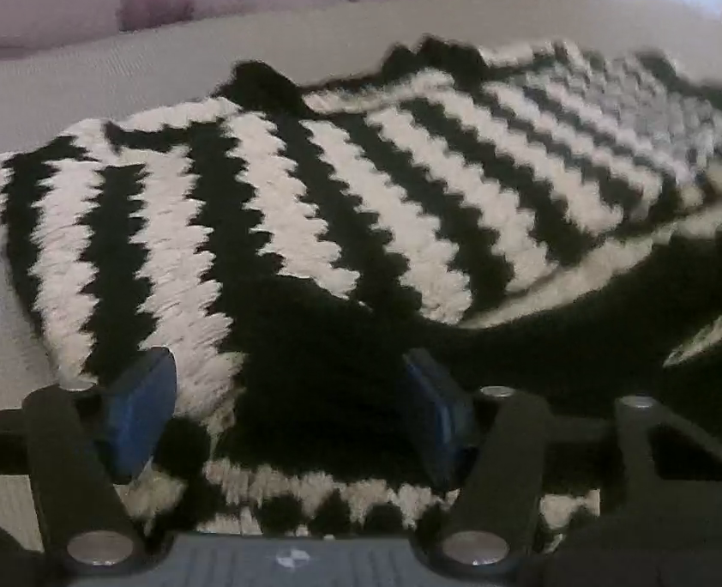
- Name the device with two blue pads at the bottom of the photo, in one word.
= Gripper
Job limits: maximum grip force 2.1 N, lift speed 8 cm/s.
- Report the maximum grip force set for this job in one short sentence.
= The maximum grip force is 2.1 N.
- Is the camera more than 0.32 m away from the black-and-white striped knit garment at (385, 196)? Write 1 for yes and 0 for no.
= 0
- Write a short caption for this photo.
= Gripper over striped knitted fabric
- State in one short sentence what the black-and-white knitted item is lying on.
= It is lying on a light beige surface.
